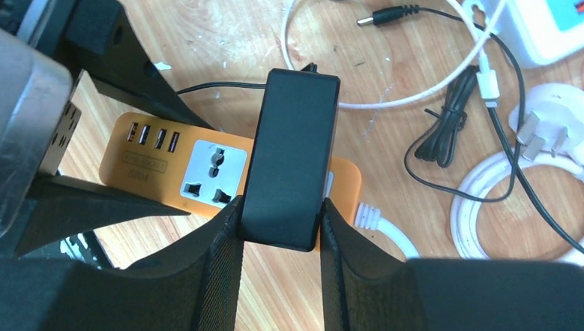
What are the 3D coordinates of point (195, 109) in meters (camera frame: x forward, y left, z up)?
(0.227, 0.068, 0.039)

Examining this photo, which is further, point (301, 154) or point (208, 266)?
point (301, 154)

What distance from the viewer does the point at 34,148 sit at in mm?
67

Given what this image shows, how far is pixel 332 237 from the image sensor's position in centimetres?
9.9

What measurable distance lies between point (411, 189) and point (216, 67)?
6.11 inches

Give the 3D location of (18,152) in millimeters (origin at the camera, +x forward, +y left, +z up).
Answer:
(65, 55, 3)

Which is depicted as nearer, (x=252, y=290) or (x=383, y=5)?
(x=252, y=290)

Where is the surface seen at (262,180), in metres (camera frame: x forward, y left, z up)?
(0.126, 0.011, -0.006)

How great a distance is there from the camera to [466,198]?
199mm

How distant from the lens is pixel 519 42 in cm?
16.6

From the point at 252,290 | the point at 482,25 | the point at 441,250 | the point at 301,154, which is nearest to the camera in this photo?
the point at 252,290

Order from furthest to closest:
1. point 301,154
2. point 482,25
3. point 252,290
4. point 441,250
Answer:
point 441,250
point 482,25
point 301,154
point 252,290

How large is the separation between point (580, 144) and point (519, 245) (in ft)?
0.251

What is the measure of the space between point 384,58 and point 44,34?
0.561 ft

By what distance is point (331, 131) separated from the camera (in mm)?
126

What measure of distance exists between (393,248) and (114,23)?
0.673 feet

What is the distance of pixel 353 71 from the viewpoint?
0.205m

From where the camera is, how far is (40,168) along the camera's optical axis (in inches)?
5.96

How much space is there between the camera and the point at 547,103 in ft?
0.542

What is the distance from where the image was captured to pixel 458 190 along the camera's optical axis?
0.679 ft

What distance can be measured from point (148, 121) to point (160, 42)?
0.064 meters

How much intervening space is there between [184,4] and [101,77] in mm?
103

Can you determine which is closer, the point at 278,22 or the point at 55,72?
the point at 55,72
